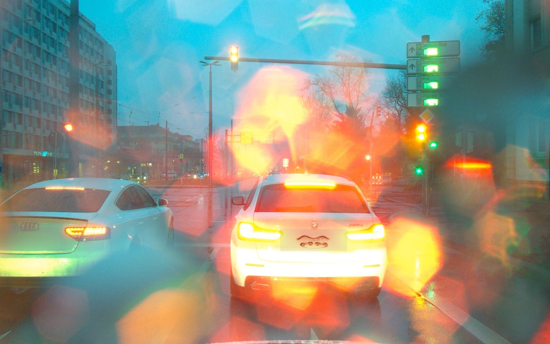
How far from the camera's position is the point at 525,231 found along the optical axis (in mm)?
10984

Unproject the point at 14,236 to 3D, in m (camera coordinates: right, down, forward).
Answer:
(-2.80, 0.68, 4.90)

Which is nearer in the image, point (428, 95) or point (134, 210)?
point (134, 210)

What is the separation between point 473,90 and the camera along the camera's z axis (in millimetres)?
15952

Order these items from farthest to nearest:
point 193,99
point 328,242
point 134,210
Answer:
point 193,99
point 134,210
point 328,242

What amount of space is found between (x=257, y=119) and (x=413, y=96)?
53.7m

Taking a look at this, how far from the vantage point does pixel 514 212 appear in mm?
16148

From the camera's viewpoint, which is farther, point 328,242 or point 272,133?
point 272,133

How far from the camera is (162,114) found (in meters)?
47.9

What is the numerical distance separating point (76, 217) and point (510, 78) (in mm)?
17914

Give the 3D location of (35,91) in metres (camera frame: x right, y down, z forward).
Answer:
(-39.98, -12.12, 75.77)

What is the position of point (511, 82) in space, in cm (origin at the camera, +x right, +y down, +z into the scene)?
(917, -327, 1831)

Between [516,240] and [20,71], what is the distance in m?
77.6

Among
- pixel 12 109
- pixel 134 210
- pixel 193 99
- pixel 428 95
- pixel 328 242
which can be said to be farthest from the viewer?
pixel 12 109

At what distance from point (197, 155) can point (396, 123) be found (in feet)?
99.6

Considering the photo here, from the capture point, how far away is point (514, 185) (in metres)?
18.1

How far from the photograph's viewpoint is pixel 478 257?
876cm

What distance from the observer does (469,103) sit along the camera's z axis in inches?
631

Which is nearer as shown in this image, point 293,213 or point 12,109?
point 293,213

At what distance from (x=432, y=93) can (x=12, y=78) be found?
71.0 meters

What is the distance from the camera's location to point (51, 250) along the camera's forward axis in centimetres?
496

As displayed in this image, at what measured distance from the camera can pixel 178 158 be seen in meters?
48.5

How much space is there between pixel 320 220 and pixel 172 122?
148 ft
